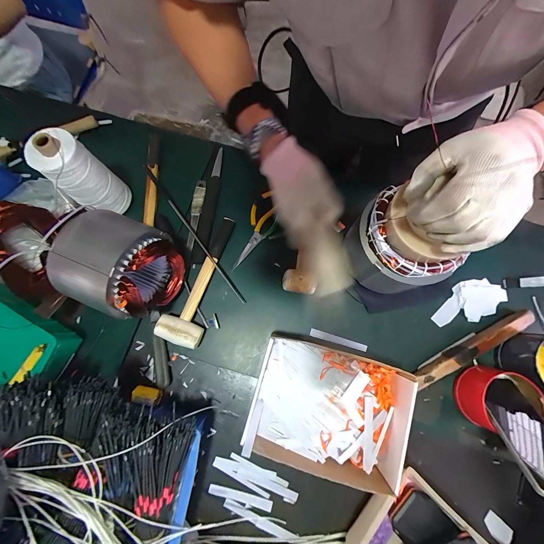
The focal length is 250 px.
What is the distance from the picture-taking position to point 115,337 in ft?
1.560

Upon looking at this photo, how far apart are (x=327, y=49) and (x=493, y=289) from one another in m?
0.524

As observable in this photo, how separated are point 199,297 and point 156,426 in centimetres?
21.3

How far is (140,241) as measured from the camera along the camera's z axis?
36.8 cm

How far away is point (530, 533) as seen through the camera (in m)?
0.409

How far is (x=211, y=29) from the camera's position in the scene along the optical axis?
0.968ft

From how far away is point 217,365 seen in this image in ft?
1.545

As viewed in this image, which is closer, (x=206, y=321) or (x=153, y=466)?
(x=153, y=466)

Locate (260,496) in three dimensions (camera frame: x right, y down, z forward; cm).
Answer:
(-2.0, 39.1, 43.3)

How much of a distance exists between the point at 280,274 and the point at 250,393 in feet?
0.767

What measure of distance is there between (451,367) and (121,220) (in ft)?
2.132

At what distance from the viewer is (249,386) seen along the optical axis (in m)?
0.466

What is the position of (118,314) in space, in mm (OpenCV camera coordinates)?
(-245, 67, 397)

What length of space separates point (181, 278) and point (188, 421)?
0.786 ft

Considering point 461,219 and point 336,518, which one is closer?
point 461,219

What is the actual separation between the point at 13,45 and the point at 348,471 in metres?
1.602

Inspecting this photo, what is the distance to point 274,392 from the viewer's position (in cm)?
42.8

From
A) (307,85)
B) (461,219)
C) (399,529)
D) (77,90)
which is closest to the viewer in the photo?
(461,219)

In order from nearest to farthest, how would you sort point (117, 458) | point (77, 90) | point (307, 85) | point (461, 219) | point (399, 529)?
1. point (461, 219)
2. point (117, 458)
3. point (399, 529)
4. point (307, 85)
5. point (77, 90)

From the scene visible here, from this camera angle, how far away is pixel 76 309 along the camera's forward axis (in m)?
0.484

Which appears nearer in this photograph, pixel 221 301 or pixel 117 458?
pixel 117 458

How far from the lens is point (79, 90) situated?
3.550 feet

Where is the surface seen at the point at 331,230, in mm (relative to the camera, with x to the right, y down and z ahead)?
(80, -56, 334)
